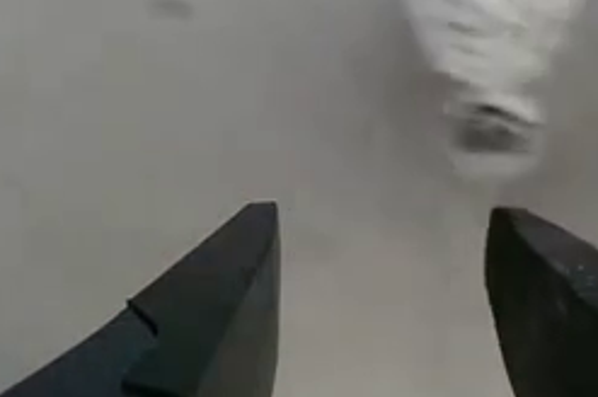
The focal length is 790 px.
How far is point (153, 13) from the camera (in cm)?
12.0
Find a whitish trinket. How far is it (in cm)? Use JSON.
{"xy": [492, 25], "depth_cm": 9.9}
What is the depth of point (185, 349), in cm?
6.7
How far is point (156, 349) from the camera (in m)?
0.066
